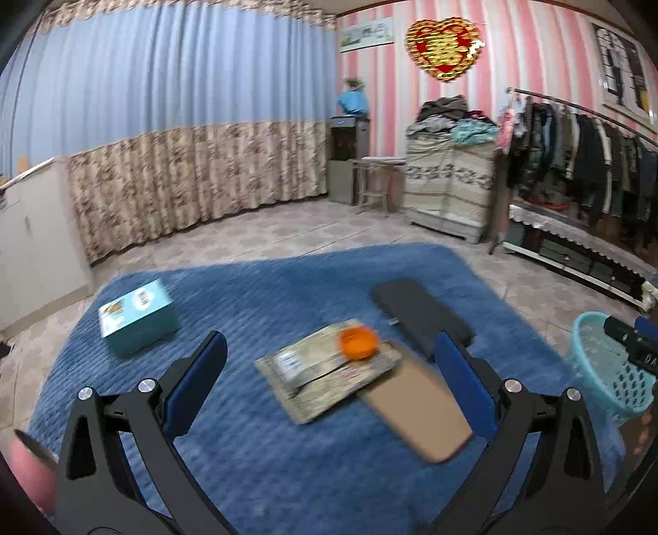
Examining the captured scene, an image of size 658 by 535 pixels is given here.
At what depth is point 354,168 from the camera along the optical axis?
8.690 ft

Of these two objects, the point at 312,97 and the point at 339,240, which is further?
the point at 312,97

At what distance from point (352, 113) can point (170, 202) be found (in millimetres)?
2104

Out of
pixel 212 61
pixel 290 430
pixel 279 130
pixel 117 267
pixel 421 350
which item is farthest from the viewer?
pixel 279 130

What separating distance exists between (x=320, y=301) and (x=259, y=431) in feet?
0.669

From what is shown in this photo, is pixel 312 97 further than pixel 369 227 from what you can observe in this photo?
Yes

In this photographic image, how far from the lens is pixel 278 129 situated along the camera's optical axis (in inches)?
94.48

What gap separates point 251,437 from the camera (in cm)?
17.7

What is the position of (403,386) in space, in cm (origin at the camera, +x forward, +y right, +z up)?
(22.6, 7.5, -12.5)

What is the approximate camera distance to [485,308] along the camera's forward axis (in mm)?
323

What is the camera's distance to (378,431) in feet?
0.606

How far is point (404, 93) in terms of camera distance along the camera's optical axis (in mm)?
2188

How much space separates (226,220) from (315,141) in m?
1.355

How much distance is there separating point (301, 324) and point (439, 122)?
6.630ft

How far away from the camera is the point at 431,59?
1796 millimetres

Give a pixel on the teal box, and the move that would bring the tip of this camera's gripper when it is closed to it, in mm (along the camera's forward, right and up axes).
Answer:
(137, 316), offset (113, -237, -33)

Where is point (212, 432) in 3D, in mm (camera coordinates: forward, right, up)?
(175, -106, -155)

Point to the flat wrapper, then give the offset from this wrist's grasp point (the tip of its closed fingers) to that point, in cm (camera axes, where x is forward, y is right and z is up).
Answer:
(329, 371), offset (10.6, 0.0, -7.3)

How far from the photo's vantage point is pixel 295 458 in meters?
0.162
